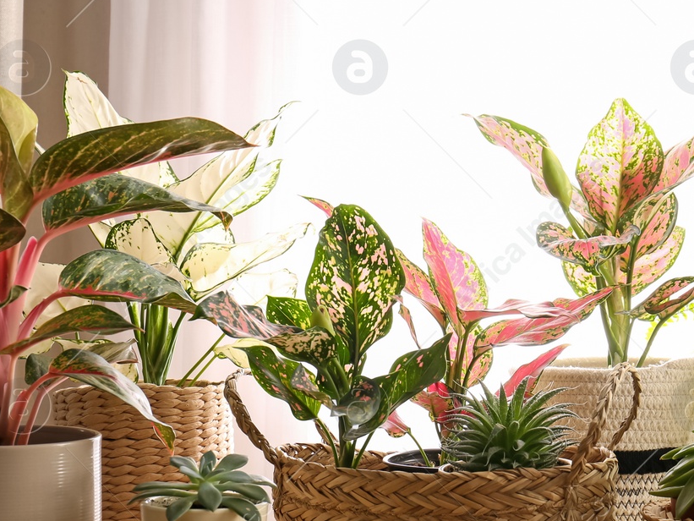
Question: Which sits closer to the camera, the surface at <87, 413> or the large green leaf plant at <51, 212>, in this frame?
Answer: The large green leaf plant at <51, 212>.

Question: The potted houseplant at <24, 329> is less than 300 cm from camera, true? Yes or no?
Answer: Yes

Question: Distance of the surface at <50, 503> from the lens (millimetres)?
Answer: 1105 mm, roughly.

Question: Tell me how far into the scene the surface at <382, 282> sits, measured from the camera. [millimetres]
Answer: About 1177 mm.

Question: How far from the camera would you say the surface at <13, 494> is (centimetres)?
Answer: Approximately 109.0 cm.

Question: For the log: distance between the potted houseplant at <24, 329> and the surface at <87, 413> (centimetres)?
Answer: Roughly 16.5 cm in a straight line.

